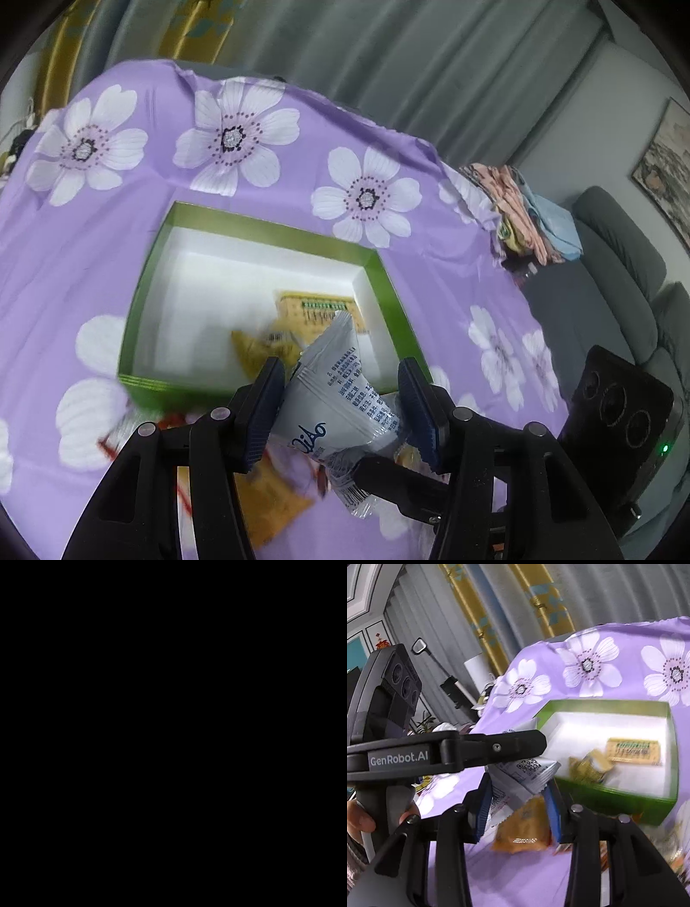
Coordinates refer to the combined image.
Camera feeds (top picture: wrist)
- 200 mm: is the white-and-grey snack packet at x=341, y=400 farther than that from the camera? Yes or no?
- no
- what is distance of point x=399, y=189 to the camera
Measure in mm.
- 535 mm
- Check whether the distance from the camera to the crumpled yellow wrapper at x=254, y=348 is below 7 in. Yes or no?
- no
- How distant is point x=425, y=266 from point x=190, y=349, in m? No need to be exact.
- 0.46 m
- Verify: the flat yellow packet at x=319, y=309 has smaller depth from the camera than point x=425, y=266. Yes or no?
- yes
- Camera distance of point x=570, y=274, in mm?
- 658 mm
